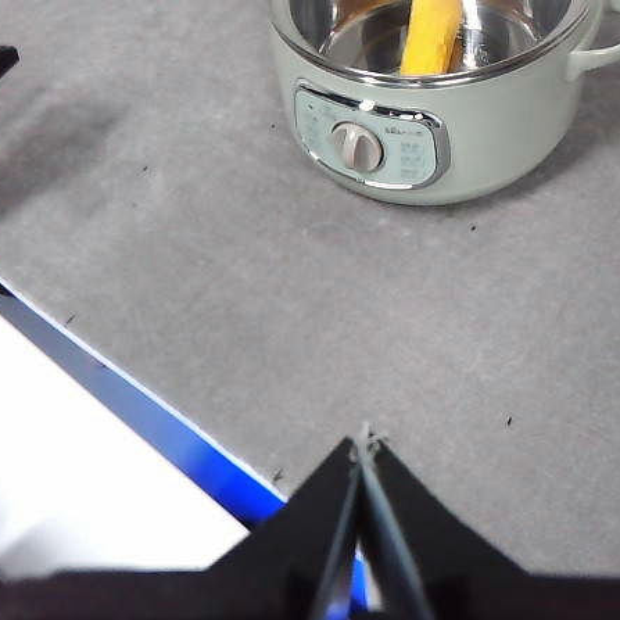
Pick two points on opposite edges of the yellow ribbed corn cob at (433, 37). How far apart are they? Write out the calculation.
Physical span ≈ 3.9 cm
Opposite edges: (408, 33), (454, 41)
Apparent span = √((454 - 408)² + (41 - 33)²) = 47 px
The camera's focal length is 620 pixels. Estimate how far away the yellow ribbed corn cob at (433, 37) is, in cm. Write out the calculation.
Depth = focal length × physical span / apparent span = 620 × 3.9 / 47 = 51.4 cm
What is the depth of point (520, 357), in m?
0.446
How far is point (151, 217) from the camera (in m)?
0.534
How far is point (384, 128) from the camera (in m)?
0.423
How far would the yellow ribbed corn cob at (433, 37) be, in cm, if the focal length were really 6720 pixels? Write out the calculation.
Depth = focal length × physical span / apparent span = 6720 × 3.9 / 47 = 557.6 cm
